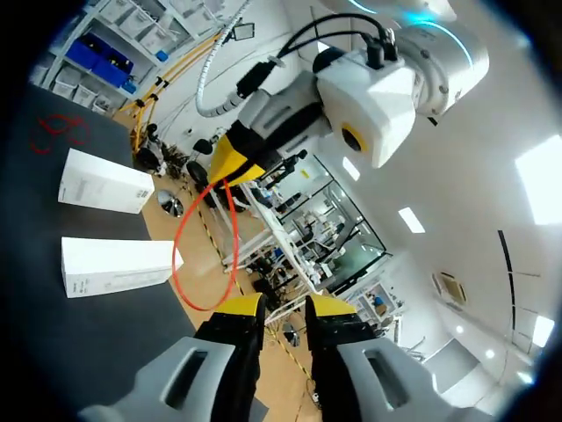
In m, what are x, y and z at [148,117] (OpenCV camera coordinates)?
(-1.832, -1.308, 1.712)

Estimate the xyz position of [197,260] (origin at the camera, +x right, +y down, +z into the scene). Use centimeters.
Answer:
(-87.8, 45.0, 165.2)

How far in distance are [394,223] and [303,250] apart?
8.744ft

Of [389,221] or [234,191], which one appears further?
[389,221]

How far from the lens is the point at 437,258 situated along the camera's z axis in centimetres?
263.8

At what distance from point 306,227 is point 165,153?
9.153ft

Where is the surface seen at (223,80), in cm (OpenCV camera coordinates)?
(-89.6, -193.8, 204.0)

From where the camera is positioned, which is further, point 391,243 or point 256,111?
point 391,243

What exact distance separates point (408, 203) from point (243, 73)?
3.561m

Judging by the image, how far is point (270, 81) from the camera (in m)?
2.553

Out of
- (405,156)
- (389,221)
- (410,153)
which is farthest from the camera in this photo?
(389,221)

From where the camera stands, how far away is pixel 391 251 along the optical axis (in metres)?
5.005

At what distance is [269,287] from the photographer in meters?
2.394

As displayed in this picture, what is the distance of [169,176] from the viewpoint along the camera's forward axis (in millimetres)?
2072

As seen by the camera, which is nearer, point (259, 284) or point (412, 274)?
point (259, 284)

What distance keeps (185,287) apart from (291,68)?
351.4cm

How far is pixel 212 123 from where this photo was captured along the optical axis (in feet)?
8.650

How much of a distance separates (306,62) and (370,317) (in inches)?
210.98

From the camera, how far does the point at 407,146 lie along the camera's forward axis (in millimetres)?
2016

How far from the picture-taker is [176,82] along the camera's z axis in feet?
5.253

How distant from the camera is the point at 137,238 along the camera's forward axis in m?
0.381

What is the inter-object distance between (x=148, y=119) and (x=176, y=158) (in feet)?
2.736

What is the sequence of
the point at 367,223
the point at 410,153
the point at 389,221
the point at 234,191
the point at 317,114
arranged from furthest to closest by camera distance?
the point at 367,223 > the point at 389,221 > the point at 234,191 > the point at 410,153 > the point at 317,114
